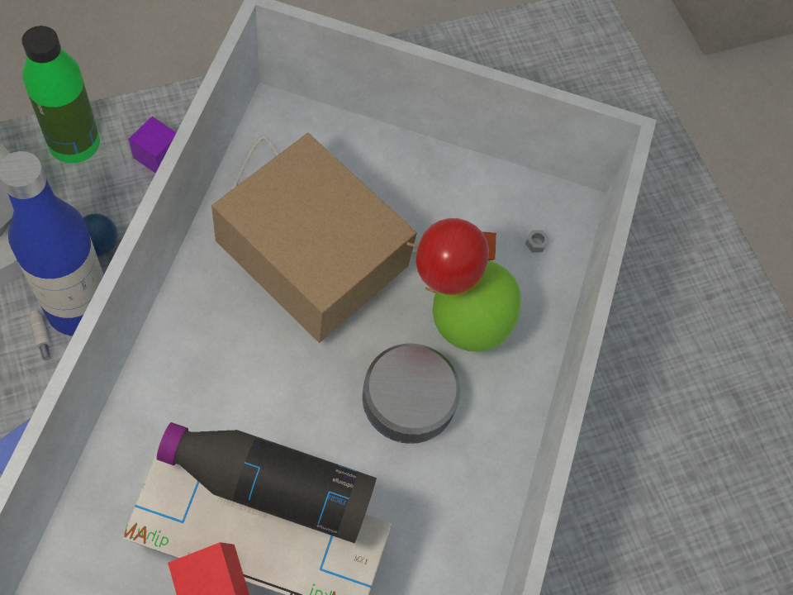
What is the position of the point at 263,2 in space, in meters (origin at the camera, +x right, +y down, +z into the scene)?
(-0.125, -0.277, 0.965)

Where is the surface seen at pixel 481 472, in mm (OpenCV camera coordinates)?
(75, 154, 907)

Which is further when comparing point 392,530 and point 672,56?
point 672,56

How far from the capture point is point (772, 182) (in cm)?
210.9

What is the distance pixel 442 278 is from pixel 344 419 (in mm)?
164

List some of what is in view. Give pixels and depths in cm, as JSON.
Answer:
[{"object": "nut", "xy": [538, 235], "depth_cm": 101.2}]

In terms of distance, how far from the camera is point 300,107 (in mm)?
1059

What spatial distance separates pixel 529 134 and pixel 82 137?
16.97 inches

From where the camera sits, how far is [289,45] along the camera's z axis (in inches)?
39.32

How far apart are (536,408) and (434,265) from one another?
0.184 m

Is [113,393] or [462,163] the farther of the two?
[462,163]

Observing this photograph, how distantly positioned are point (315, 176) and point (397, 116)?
6.40 inches

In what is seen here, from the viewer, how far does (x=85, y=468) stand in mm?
876

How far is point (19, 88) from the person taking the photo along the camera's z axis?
2.039 m

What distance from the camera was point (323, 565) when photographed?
0.787 metres

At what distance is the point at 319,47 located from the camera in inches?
38.90

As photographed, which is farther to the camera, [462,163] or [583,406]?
[462,163]

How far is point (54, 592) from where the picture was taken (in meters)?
0.831
